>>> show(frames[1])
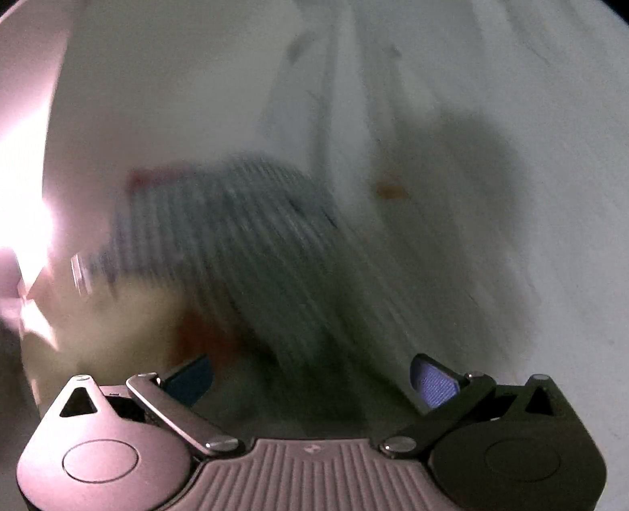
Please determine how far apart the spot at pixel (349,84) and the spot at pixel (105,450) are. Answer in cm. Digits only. 57
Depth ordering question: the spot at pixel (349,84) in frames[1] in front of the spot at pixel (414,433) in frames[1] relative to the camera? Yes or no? No
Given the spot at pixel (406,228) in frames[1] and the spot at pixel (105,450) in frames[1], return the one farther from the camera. spot at pixel (406,228) in frames[1]
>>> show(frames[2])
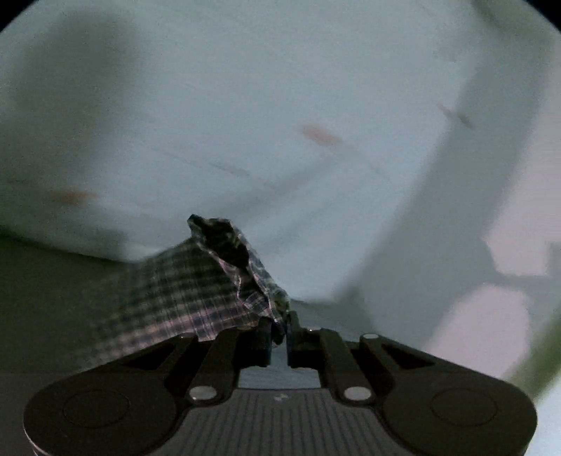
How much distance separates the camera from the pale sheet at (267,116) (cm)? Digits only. 37
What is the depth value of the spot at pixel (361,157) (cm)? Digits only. 50
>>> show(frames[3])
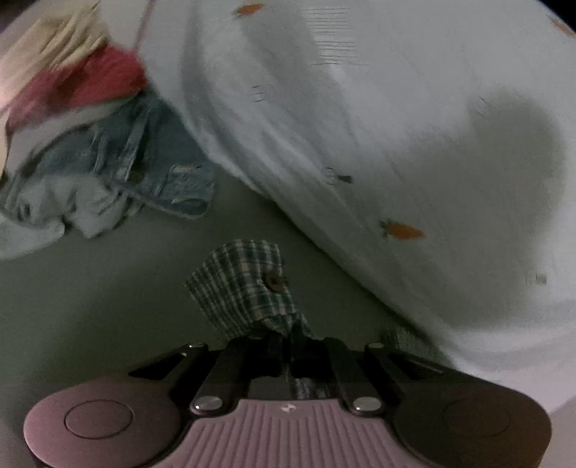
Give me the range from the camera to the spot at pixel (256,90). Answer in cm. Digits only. 37
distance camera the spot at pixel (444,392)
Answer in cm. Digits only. 6
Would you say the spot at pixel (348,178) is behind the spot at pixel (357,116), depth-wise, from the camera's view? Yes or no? Yes
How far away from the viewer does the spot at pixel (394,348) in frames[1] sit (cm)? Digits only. 53
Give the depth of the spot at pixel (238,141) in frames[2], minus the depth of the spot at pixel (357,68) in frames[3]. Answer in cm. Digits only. 8
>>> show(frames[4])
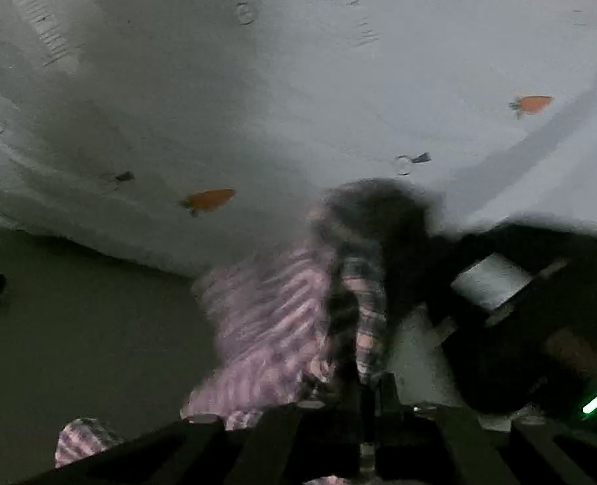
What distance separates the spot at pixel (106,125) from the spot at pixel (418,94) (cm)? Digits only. 42
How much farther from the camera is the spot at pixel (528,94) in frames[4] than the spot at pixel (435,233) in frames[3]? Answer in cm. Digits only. 29
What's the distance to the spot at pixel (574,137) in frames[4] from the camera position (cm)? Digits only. 72
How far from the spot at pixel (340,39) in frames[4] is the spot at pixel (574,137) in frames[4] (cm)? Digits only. 43
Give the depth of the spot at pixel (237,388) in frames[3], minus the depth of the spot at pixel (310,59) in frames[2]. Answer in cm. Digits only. -27
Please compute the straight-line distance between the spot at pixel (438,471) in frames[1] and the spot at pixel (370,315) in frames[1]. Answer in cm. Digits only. 50
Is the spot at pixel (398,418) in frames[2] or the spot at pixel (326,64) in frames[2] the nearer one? spot at pixel (398,418) in frames[2]
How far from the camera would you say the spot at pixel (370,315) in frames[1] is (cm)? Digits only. 54
